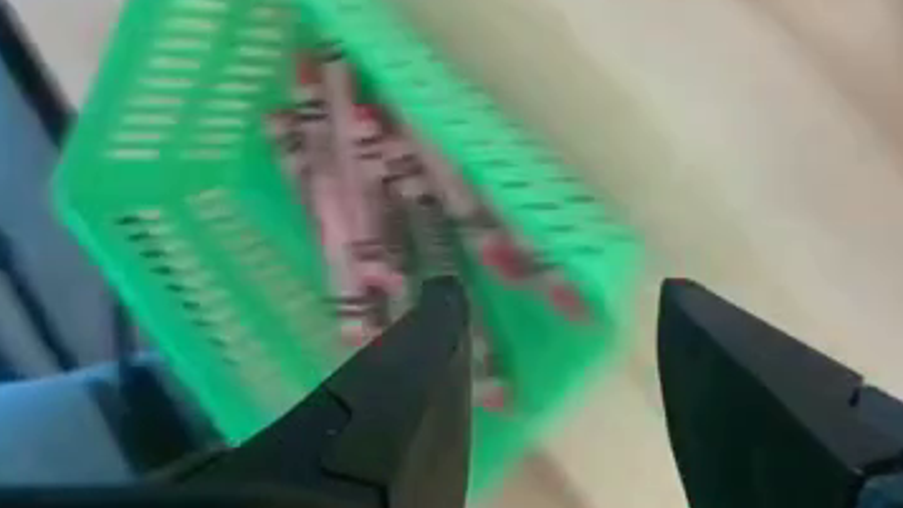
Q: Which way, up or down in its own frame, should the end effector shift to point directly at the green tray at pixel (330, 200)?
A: Down.
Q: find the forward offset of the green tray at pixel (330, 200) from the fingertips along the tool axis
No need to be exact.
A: 14 centimeters.
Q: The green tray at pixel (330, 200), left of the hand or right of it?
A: Left.
